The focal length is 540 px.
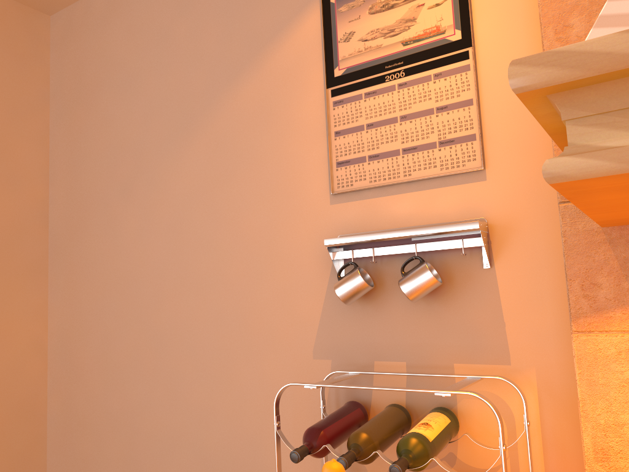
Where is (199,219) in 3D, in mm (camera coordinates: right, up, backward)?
(-374, 53, -1771)

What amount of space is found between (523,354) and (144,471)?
1316 mm

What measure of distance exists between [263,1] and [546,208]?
41.8 inches

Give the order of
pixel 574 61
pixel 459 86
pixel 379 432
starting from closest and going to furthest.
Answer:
pixel 574 61 → pixel 379 432 → pixel 459 86

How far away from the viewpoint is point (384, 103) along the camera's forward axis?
143cm

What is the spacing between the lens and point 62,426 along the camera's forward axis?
2.09 m

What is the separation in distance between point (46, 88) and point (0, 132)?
30 centimetres

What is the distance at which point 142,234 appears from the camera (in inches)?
75.4

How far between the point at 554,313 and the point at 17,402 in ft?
6.30

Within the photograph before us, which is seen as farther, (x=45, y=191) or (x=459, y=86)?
(x=45, y=191)

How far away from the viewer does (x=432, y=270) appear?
4.26 feet

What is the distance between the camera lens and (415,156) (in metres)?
1.37

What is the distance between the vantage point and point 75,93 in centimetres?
220

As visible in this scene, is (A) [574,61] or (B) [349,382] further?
(B) [349,382]

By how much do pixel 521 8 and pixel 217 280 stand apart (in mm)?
1121

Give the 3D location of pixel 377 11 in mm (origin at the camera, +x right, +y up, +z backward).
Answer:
(169, 600, -1460)

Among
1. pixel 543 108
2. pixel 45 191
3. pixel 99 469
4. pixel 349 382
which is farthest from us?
pixel 45 191

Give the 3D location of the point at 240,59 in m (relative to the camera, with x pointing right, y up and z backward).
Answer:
(-0.23, 0.56, -1.72)

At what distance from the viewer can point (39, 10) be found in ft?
7.53

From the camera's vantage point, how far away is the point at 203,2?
1.83 metres

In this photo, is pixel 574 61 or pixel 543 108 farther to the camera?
pixel 543 108

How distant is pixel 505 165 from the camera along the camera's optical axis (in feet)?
4.10

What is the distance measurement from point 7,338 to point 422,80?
1762 mm
